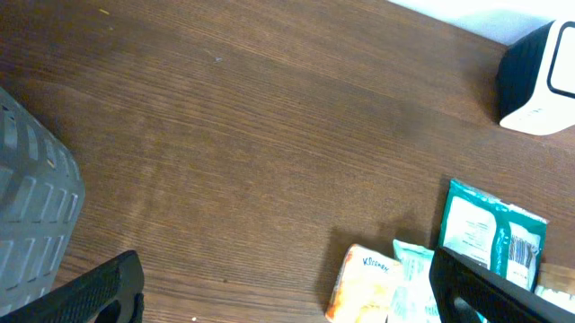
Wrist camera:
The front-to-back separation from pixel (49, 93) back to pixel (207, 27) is 0.056 m.
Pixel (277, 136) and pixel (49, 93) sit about 0.225 m from each other.
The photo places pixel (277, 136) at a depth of 0.323 m.
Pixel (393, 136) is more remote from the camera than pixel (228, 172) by 0.057 m.
